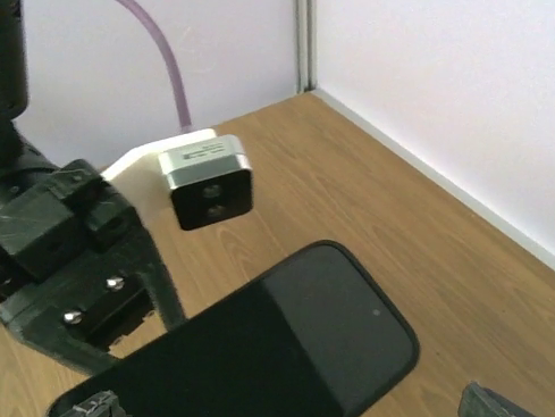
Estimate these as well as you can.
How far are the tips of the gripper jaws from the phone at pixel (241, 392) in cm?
It measures 8.4 centimeters.
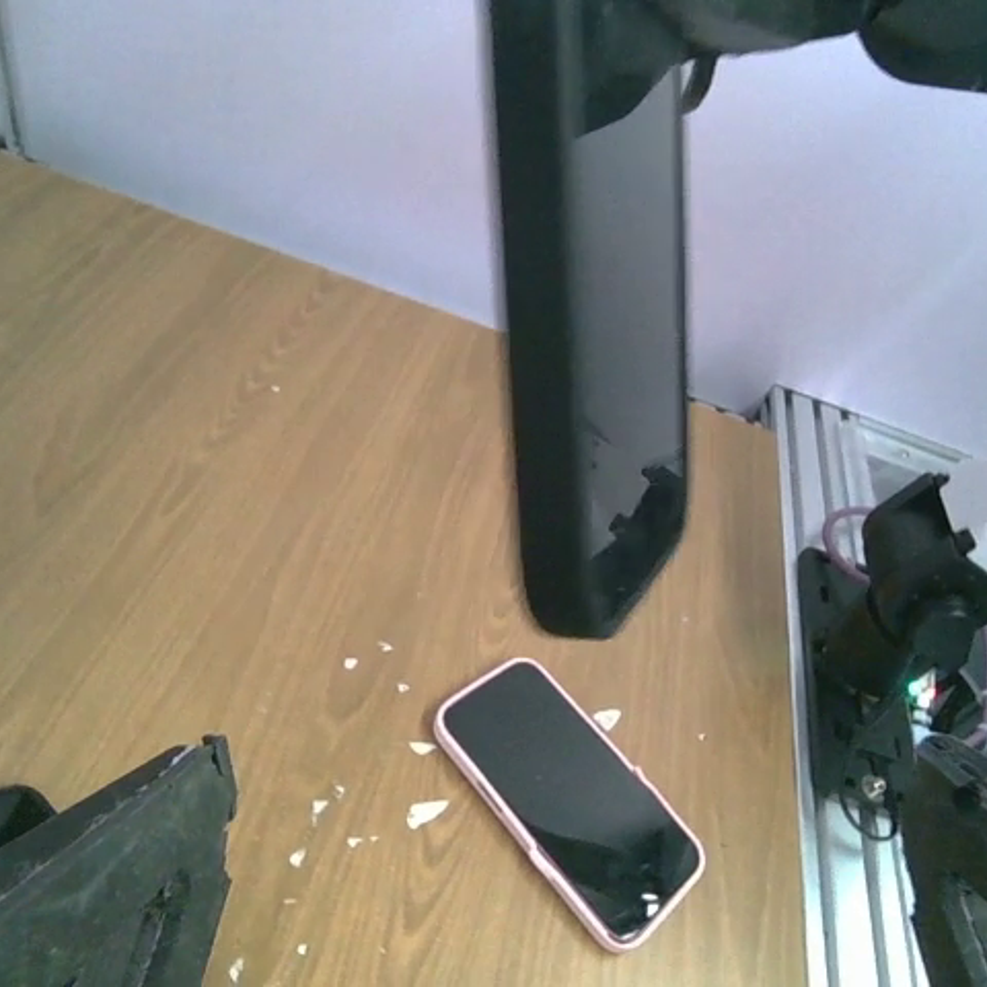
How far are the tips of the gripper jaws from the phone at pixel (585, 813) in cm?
It measures 34.3 centimeters.
